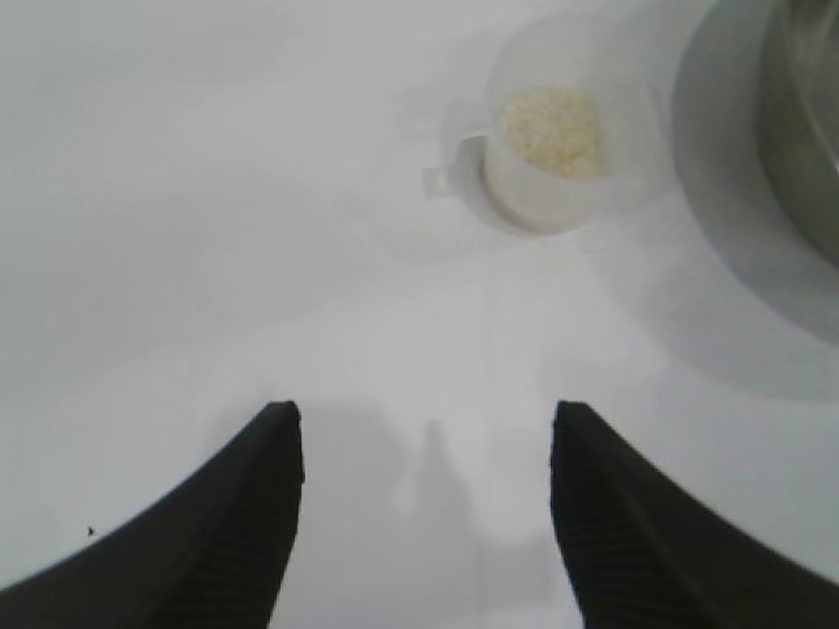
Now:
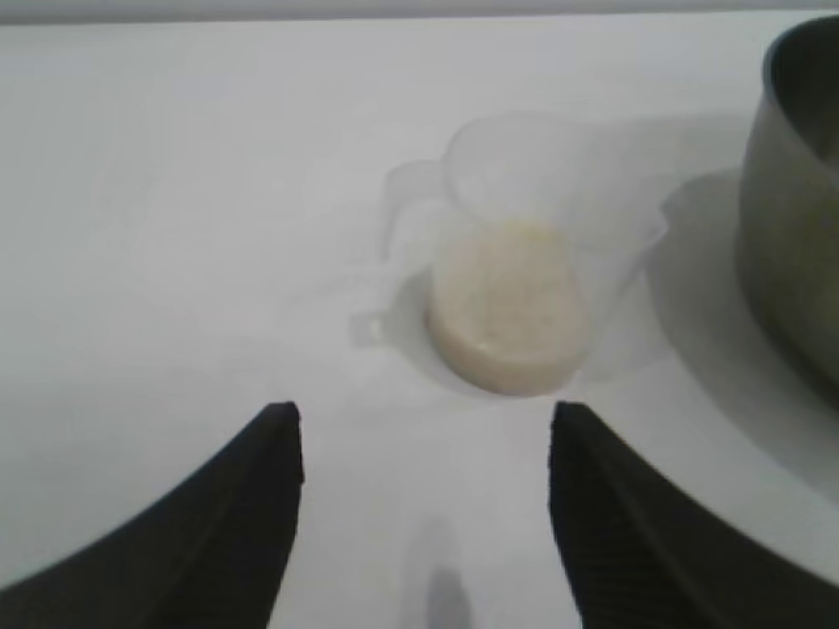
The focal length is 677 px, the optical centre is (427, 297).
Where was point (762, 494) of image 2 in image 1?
[640, 358]
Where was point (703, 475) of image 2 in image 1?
[605, 347]
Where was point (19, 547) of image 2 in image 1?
[199, 401]
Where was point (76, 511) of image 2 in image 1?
[226, 380]
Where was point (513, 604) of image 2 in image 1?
[478, 427]
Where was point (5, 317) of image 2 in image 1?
[152, 252]
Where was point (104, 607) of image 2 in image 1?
on the gripper
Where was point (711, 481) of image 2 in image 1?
[609, 351]
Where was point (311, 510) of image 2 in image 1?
[361, 375]
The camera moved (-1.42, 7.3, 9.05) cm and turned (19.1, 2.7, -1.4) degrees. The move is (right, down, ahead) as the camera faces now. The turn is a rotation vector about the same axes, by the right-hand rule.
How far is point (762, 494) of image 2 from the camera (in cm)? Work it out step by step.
Match in image 1: (640, 358)
Lens distortion: small
With the camera's turn undone = (640, 358) rotated by (-19.1, -2.7, 1.4) degrees = (619, 605)
Parallax in x = 619 - 762 = -143 px
Pixels from centre = 619 - 427 = 192 px
Depth = (focal length * move right - pixels from centre * move ahead) / parallax = (677 * (-1.42) - 192 * 9.05) / (-143) = (-961.34 - 1737.6) / (-143) = -2698.94 / (-143) = 18.9 cm
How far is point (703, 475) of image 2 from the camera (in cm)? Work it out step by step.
Match in image 1: (605, 347)
Lens distortion: small
With the camera's turn undone = (605, 347) rotated by (-19.1, -2.7, 1.4) degrees = (581, 591)
Parallax in x = 581 - 703 = -122 px
Pixels from centre = 581 - 427 = 154 px
Depth = (focal length * move right - pixels from centre * move ahead) / parallax = (677 * (-1.42) - 154 * 9.05) / (-122) = (-961.34 - 1393.7) / (-122) = -2355.04 / (-122) = 19.3 cm
